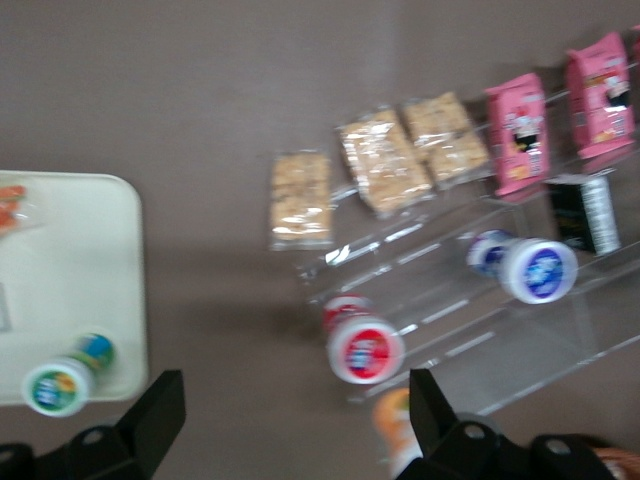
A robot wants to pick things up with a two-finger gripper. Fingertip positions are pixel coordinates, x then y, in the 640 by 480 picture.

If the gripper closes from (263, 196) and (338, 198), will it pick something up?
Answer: Yes

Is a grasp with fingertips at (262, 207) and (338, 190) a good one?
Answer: Yes

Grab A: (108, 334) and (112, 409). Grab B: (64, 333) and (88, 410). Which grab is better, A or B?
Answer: B

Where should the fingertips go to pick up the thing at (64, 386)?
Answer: [[40, 350], [101, 397]]

